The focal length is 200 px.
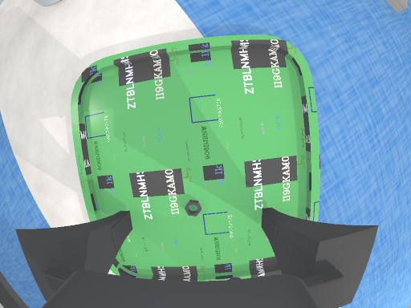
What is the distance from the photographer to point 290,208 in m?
0.132

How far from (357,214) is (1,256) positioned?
17.39 inches

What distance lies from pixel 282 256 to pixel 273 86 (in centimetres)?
10.3

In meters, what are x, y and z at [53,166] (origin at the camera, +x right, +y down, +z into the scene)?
(-0.128, 0.010, 0.136)

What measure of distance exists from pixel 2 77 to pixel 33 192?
0.435 ft

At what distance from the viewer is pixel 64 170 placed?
0.447 ft

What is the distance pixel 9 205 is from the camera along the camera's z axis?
0.145m

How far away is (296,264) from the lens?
0.235ft

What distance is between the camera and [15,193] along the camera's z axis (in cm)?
14.2

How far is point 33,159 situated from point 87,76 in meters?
0.097

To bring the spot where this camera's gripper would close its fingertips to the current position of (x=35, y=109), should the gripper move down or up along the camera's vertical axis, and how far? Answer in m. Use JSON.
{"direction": "up", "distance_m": 0.085}

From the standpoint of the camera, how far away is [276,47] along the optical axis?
11.5cm

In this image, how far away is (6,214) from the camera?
14.7cm

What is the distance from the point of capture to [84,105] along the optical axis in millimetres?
127

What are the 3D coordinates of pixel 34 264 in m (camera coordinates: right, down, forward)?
(-0.079, 0.051, 0.059)

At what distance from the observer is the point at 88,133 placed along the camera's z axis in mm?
129

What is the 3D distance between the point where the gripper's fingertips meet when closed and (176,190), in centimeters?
2.5

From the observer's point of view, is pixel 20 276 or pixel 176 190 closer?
pixel 176 190

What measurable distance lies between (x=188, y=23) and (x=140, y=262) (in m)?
0.186

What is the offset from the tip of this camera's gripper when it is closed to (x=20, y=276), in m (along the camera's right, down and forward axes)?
(-0.255, 0.129, 0.028)

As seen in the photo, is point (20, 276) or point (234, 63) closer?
point (234, 63)

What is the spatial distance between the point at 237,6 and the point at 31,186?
23.5 centimetres

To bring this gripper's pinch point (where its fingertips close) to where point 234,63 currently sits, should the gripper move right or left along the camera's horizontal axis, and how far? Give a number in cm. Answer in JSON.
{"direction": "right", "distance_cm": 2.6}

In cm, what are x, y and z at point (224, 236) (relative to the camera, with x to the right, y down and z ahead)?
(1.3, 5.9, 13.5)

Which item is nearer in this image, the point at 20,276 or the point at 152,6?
the point at 152,6
